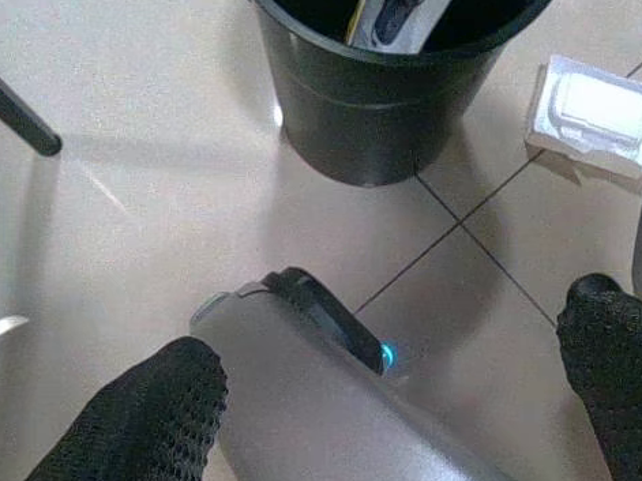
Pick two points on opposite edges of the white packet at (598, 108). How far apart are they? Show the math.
True span ≈ 11.4 cm
Opposite edges: (581, 163), (610, 73)
Span in the image = √((610 - 581)² + (163 - 73)²) = 95 px
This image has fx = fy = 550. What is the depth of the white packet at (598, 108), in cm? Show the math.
Distance = focal length × true span / span in the image = 550 × 11.4 / 95 = 66.0 cm
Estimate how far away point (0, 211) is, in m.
0.593
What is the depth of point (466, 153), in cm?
63.5
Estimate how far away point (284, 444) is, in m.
0.155
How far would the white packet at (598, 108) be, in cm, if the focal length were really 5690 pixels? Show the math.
Distance = focal length × true span / span in the image = 5690 × 11.4 / 95 = 682.8 cm
